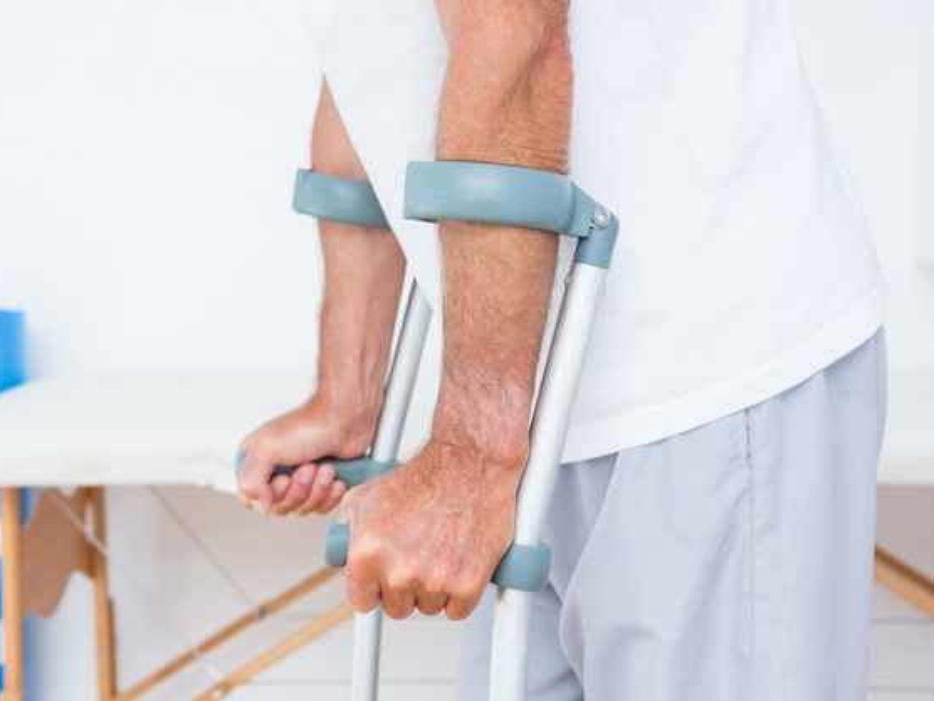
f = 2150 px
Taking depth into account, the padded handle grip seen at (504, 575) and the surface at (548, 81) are 0.29 m apart.
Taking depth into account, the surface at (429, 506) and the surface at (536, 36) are 0.27 m apart.
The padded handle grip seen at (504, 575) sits 1.24 m from the camera.
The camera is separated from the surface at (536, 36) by 1.22 m.
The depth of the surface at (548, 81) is 1.24 m.
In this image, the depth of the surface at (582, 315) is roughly 1.25 m.
